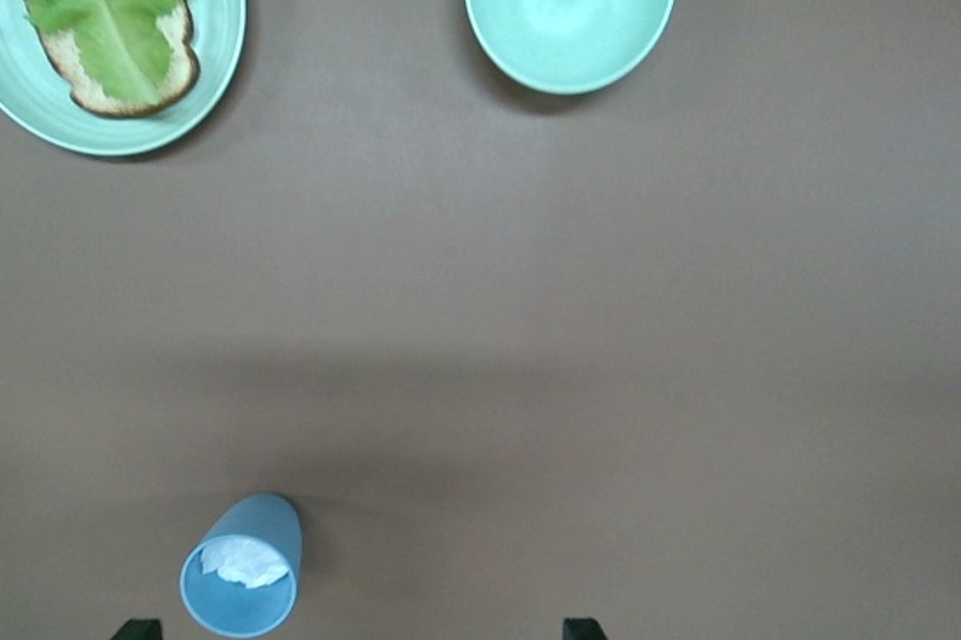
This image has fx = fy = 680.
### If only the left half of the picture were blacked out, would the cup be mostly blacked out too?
yes

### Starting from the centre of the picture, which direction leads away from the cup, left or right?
right

